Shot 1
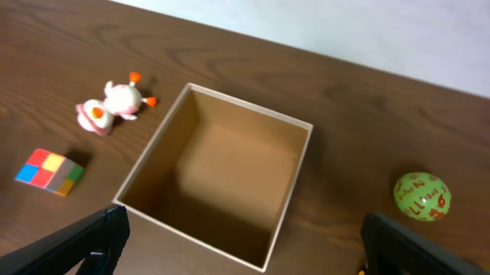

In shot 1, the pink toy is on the left.
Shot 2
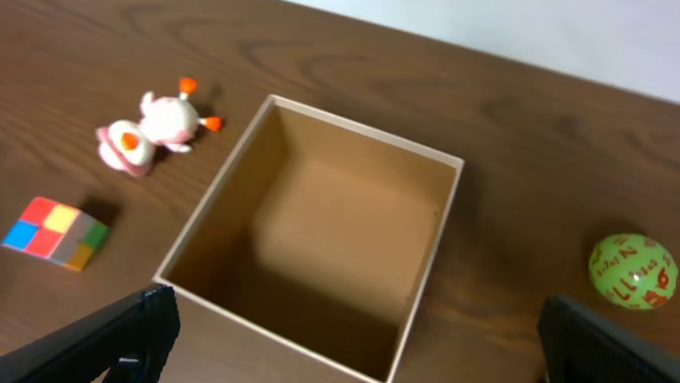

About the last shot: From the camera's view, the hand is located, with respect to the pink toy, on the right.
